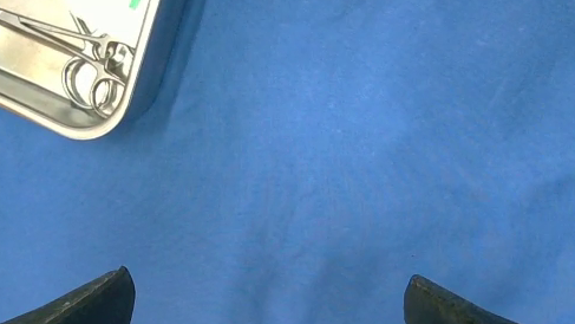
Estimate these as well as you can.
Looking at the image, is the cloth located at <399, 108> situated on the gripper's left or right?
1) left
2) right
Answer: 2) right
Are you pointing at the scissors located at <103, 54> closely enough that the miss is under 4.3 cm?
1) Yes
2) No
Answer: 2) No
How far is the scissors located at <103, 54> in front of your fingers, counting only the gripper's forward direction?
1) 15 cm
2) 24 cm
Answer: 1) 15 cm
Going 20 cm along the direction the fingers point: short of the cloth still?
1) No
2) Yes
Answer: 1) No
